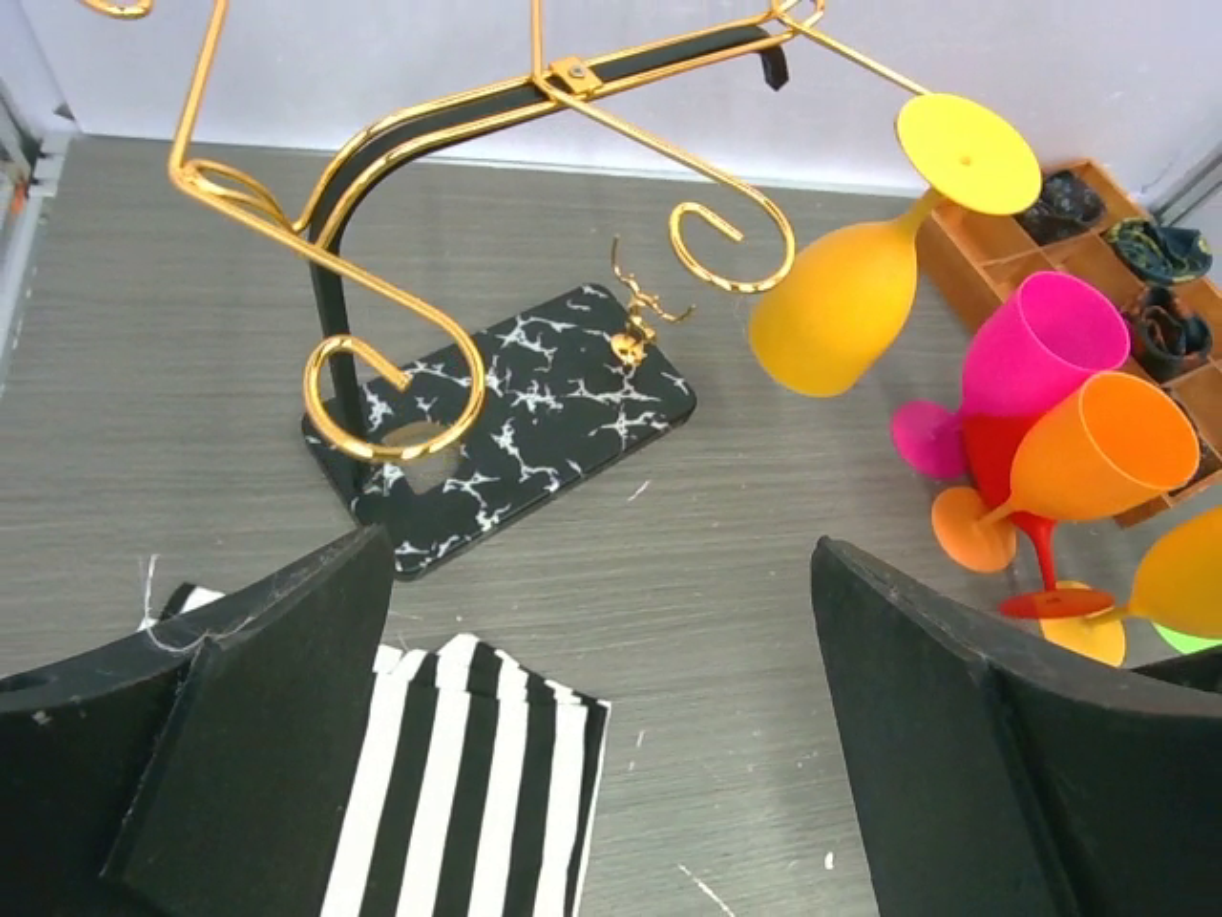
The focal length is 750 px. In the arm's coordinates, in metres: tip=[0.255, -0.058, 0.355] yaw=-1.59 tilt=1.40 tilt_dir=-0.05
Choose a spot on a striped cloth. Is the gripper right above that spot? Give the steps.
Striped cloth: at (468, 816)
Going straight down, the gripper lands at: (496, 767)
Error right in the picture ≈ -0.013 m
Error up in the picture ≈ -0.026 m
Picture right, in the arm's axes = (cos(yaw), sin(yaw)) = (cos(-1.59), sin(-1.59)) = (-0.019, -1.000)
Picture up, in the arm's axes = (-sin(yaw), cos(yaw)) = (1.000, -0.019)
Move = error right · picture right + error up · picture up = -0.013 · (-0.019, -1.000) + (-0.026) · (1.000, -0.019) = (-0.026, 0.013) m
New position = tip + move = (0.255, -0.058) + (-0.026, 0.013) = (0.229, -0.045) m
Distance to move = √((-0.026)² + 0.013²) = 0.029 m
Lined up (within 0.02 m)? 0.029 ≥ 0.02, so no
